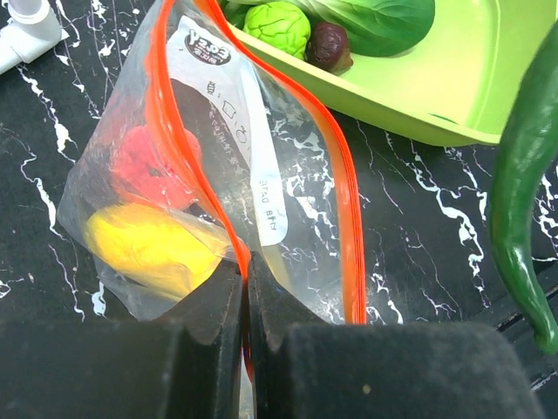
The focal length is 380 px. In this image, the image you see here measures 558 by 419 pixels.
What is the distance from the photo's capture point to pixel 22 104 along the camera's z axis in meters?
0.339

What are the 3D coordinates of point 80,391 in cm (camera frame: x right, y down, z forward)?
(-1.6, 1.5, 2.9)

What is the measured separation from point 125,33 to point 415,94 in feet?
1.060

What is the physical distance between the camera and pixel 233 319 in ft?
0.287

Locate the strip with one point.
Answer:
[349,219]

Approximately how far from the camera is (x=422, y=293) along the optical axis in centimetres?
40.1

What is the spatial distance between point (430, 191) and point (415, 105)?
0.325ft

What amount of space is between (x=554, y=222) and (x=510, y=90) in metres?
0.163

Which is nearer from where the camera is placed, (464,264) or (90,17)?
(90,17)

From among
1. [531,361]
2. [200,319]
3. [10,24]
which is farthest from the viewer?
[531,361]

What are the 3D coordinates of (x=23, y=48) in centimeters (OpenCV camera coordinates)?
(-23.3, -14.7, 32.5)

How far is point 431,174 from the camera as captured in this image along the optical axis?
43.1 cm

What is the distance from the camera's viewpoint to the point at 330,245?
0.384 metres

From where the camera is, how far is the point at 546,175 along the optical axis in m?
0.468

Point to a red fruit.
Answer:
(146, 167)

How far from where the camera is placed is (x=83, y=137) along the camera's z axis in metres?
0.347

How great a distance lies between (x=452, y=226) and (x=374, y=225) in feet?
0.301

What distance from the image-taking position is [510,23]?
1.515 feet

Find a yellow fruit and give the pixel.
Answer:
(146, 247)

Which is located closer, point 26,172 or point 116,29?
point 26,172
